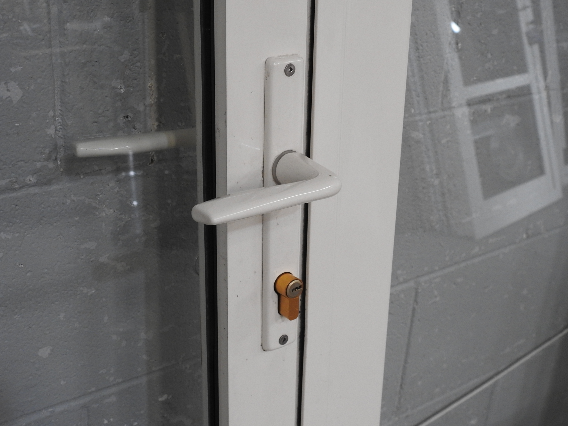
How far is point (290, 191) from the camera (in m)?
0.499
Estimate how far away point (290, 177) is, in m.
0.499
